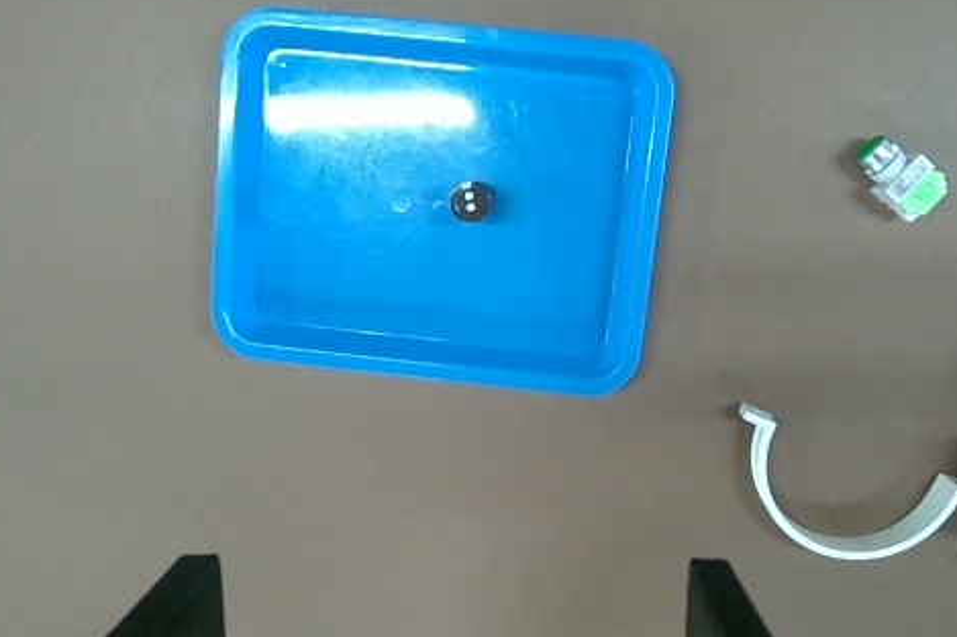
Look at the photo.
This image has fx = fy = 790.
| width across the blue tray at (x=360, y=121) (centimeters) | 33 |
